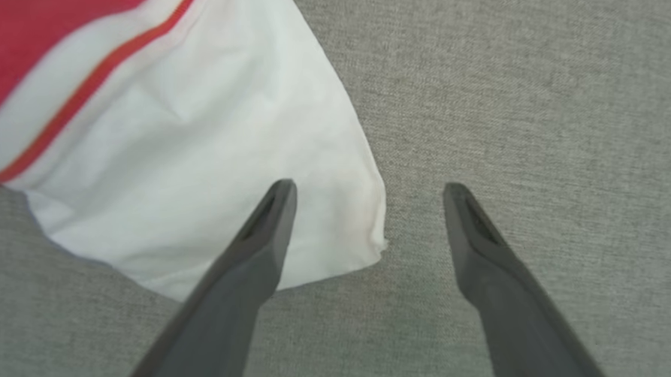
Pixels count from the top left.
How far is the spot at (492, 197) away from the spot at (367, 156)? Use centimetres.

approx. 4.9 cm

How much distance separates the camera from the spot at (464, 98)? Use centimetres.

approx. 12.9 cm

Checking: how far is the spot at (300, 330) from my camera right now? Use centimetres.

approx. 13.8 cm

Compute the depth of the spot at (54, 312) in camera coordinates. Use centimetres.

approx. 13.5 cm

Could you tell me how far apart the spot at (655, 193) and the spot at (300, 330) really are? Use centimetres.

approx. 14.2 cm

Please report the distance between the lens and the spot at (492, 197). Use centimetres.

approx. 13.3 cm

Tell me the distance between the camera and the spot at (655, 193). Use centimetres.

approx. 13.3 cm

Checking: how far is the spot at (54, 312) from the spot at (464, 98)? Use centimetres.

approx. 16.3 cm

